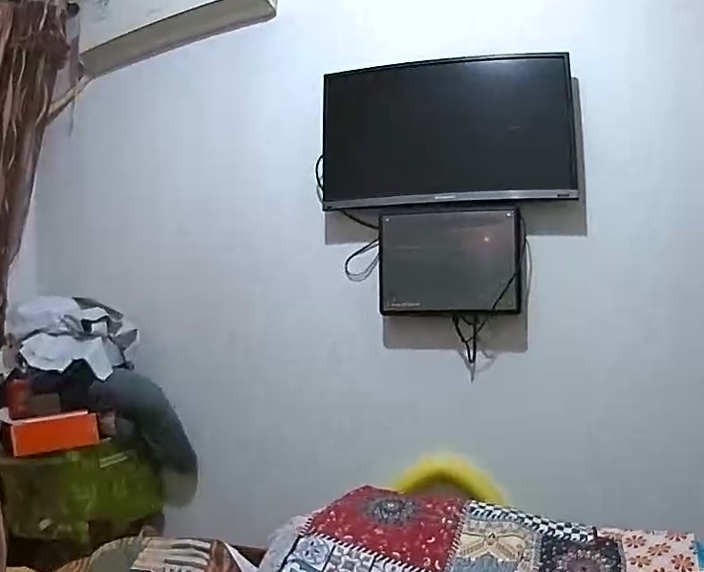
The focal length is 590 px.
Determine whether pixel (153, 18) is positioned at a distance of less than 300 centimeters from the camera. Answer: Yes
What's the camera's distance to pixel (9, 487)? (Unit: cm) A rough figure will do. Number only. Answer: 166
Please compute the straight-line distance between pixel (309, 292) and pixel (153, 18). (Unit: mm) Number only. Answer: 1224
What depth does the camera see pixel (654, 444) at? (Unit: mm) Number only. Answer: 1454
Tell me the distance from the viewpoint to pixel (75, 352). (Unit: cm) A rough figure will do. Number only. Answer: 174
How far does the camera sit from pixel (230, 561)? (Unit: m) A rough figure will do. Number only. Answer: 1.17
